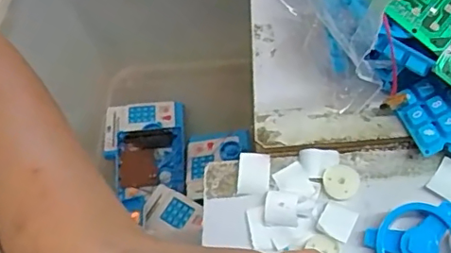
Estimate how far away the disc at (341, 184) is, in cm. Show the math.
Endpoints: (322, 182), (360, 182)
Physical size ~ 2.5 cm
Size in the image = 360 - 322 = 38 px
Focal length ~ 540 px
Depth = focal length * physical size / size in the image = 540 * 2.5 / 38 = 35.5 cm
